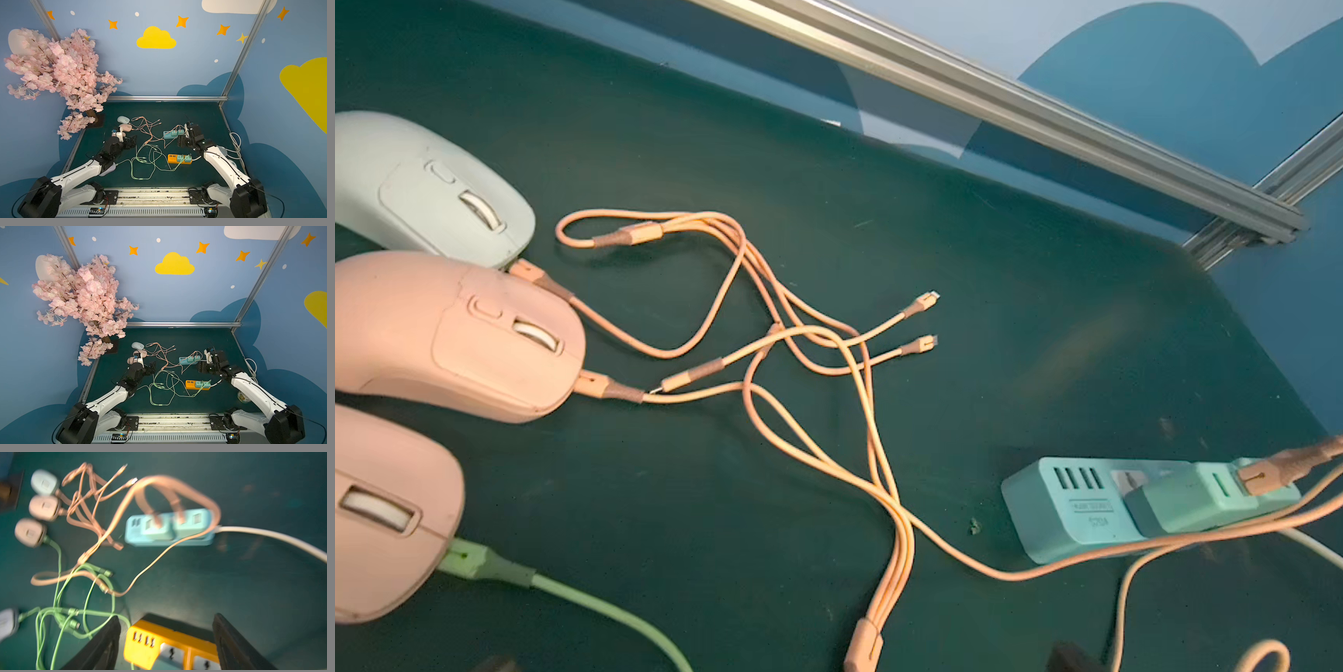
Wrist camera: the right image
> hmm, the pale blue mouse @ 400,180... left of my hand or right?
Left
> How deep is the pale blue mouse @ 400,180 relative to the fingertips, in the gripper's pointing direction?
17.4 centimetres
